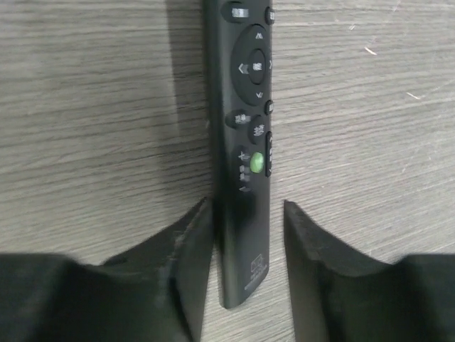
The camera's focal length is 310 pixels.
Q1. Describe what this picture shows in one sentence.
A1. A black remote control lies on a grey wood-grain surface, with two dark gripper fingers reaching in from the bottom of the view.

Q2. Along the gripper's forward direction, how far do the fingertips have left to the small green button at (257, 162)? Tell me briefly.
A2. 0.5 cm or so.

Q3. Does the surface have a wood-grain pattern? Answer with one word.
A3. Yes

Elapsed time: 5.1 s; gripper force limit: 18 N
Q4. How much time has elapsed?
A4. The elapsed time is 5.1 s.

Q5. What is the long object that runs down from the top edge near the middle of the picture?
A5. It is a remote control.

